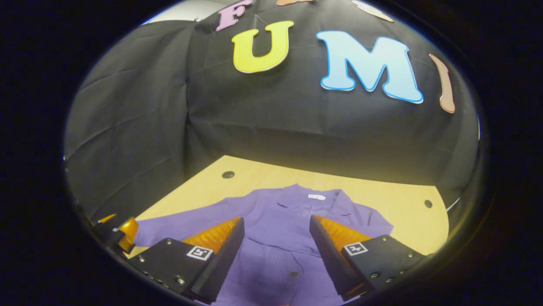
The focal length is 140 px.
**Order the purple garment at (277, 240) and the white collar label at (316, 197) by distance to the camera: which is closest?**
The purple garment.

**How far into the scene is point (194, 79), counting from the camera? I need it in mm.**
651 mm.

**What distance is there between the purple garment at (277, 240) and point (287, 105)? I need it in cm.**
47.2 cm.

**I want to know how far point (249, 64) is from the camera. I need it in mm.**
470 mm.

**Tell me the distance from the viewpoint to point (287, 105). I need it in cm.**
48.0 cm.

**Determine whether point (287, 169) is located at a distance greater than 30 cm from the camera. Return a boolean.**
True

